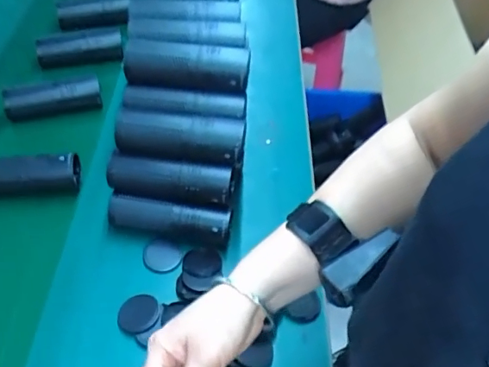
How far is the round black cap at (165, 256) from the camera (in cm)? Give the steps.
Edge pixels: (142, 256), (183, 256)
Physical span ≈ 5.3 cm
Span in pixels = 183 - 142 = 41 px
Focal length ≈ 490 px
Depth = focal length * physical span / span in pixels = 490 * 5.3 / 41 = 63.3 cm
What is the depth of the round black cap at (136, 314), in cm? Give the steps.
Edge pixels: (117, 314), (160, 314)
Physical span ≈ 5.1 cm
Span in pixels = 160 - 117 = 43 px
Depth = focal length * physical span / span in pixels = 490 * 5.1 / 43 = 58.1 cm
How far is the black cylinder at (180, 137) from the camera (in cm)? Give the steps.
Edge pixels: (114, 131), (243, 143)
Physical span ≈ 16.3 cm
Span in pixels = sqrt((243 - 114)^2 + (143 - 131)^2) = 130 px
Depth = focal length * physical span / span in pixels = 490 * 16.3 / 130 = 61.4 cm
